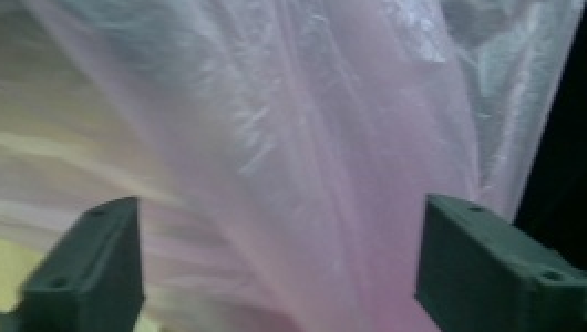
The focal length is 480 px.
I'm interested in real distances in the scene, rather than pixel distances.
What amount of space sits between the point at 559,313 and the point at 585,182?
1.783 metres

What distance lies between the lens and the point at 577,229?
1806 millimetres

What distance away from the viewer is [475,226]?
9.2 cm

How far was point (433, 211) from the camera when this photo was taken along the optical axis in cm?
10.8

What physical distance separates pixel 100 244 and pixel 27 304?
16 millimetres

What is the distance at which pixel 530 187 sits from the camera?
1.764 metres

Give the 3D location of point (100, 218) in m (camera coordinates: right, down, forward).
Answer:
(-0.037, 0.010, 0.089)

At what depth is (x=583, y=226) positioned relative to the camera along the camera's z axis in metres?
1.807

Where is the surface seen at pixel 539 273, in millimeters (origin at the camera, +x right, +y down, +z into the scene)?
(37, 16, 76)

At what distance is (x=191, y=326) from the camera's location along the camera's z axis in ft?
0.521

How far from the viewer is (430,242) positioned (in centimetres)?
11.1

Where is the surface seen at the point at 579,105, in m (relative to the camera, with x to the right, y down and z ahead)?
(0.904, -0.190, 1.647)

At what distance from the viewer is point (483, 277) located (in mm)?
85

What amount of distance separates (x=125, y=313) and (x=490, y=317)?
0.065 m

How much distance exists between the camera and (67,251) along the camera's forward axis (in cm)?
7.7
